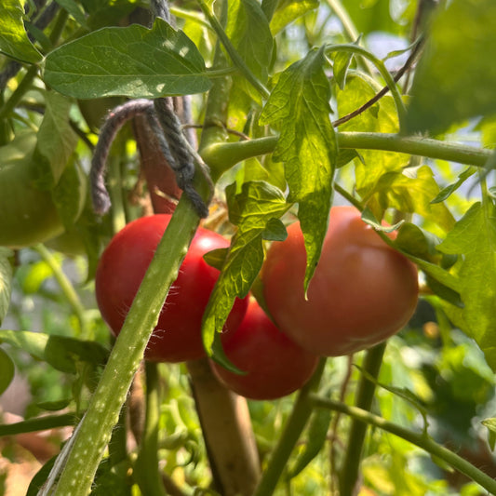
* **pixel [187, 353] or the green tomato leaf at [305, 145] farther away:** pixel [187, 353]
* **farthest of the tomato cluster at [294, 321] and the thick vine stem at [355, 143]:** the tomato cluster
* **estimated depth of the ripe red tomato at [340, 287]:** 40.4 centimeters
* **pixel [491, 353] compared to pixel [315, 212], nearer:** pixel [315, 212]
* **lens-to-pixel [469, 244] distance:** 35.8 centimeters
